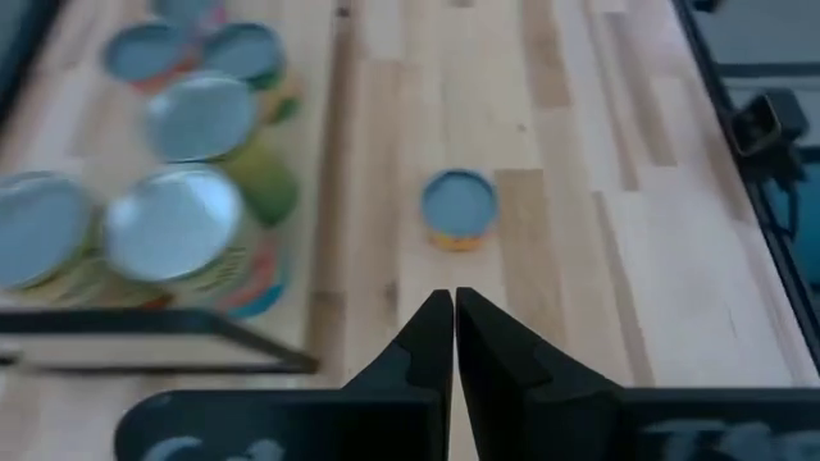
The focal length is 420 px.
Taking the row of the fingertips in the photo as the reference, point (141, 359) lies below it.
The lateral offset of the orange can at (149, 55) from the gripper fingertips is 0.224 metres left.
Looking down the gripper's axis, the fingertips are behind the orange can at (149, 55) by 0.263 metres.
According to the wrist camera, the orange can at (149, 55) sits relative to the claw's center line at 0.078 metres up.
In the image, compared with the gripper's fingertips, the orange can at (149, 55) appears higher.
